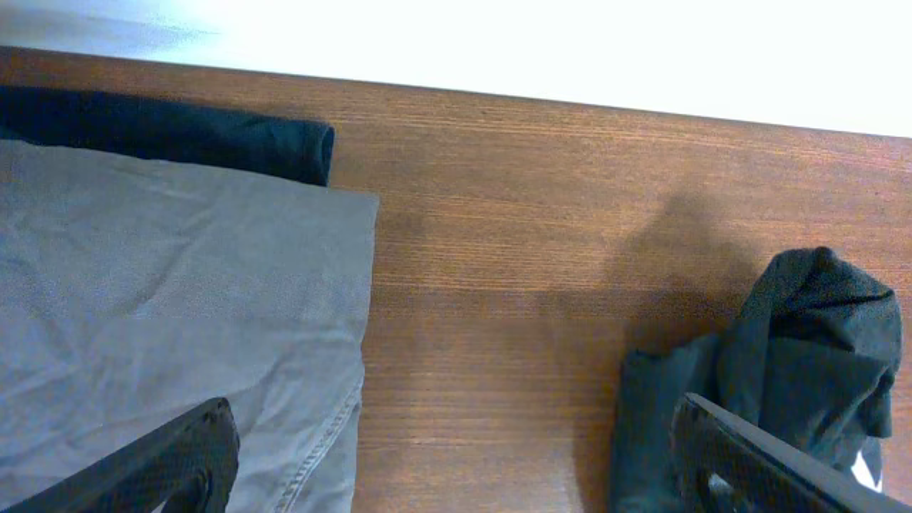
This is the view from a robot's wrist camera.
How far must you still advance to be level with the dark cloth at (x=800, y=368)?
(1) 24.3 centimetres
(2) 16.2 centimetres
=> (2) 16.2 centimetres
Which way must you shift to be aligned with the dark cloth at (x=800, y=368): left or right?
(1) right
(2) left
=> (1) right
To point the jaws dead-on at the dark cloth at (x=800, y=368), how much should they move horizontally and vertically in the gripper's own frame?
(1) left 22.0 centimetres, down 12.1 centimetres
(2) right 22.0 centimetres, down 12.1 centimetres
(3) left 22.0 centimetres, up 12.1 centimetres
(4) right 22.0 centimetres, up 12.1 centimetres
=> (2) right 22.0 centimetres, down 12.1 centimetres
